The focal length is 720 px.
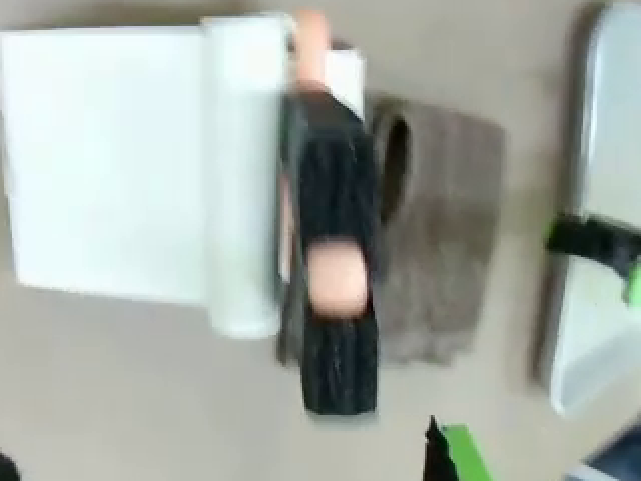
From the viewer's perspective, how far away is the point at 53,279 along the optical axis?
274mm

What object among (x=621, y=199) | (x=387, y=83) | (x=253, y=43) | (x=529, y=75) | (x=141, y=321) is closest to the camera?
(x=253, y=43)

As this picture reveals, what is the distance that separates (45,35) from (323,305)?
151 millimetres

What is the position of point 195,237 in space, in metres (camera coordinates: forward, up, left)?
(0.256, 0.001, 0.045)

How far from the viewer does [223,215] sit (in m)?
0.238

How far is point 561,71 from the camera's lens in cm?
53.1

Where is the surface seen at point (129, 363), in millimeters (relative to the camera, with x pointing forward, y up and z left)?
(327, -58, 89)

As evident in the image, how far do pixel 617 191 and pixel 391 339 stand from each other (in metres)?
0.344

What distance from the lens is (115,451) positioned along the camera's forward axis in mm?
333

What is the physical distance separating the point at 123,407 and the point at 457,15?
0.988 ft

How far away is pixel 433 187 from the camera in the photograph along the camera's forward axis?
1.373ft

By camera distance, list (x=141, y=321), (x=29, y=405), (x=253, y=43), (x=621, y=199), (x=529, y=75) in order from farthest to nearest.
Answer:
(x=621, y=199)
(x=529, y=75)
(x=141, y=321)
(x=29, y=405)
(x=253, y=43)

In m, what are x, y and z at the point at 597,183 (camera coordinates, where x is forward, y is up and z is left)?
(0.616, 0.052, -0.249)

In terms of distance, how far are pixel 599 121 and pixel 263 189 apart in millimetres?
455

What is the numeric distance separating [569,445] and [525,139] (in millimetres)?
388

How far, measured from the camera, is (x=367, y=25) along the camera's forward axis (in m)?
0.381

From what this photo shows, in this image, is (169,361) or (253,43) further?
(169,361)

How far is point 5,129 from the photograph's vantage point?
0.259 meters

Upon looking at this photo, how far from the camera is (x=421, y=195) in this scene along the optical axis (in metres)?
0.413

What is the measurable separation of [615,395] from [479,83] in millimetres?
506

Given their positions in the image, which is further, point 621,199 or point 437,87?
point 621,199

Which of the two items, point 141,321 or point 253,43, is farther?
point 141,321

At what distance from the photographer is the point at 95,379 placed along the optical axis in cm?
31.6
